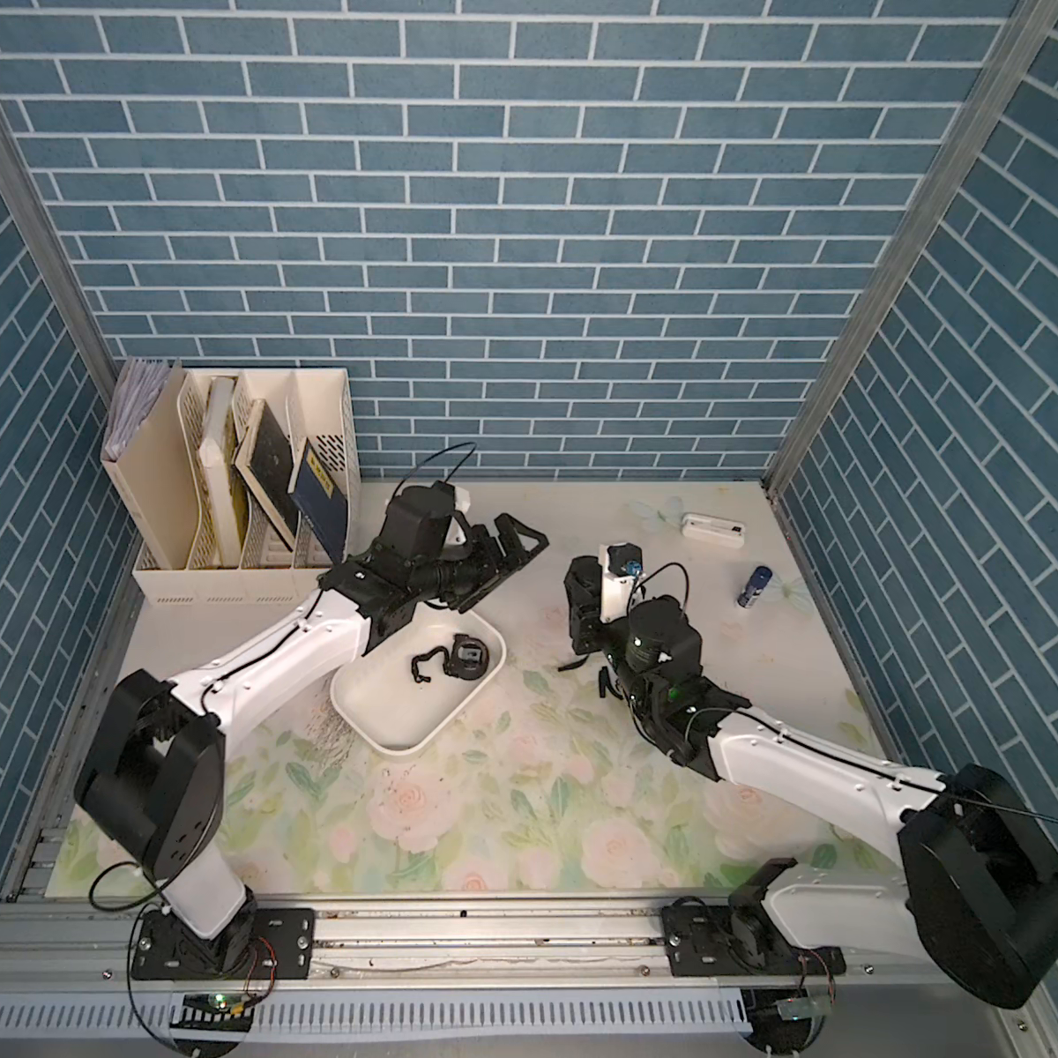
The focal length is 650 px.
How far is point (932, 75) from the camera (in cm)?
77.0
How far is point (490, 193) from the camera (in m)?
0.868
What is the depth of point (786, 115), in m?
0.800
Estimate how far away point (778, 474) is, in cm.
124.2
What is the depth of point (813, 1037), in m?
0.697
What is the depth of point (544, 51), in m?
0.744
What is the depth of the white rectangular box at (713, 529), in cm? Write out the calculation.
True size ≈ 11.5 cm
Opposite edges: (681, 522), (745, 536)
Size in the image = √((745 − 681)² + (536 − 522)²) = 66 px
Distance = focal length × true size / size in the image = 650 × 11.5 / 66 = 113.3 cm
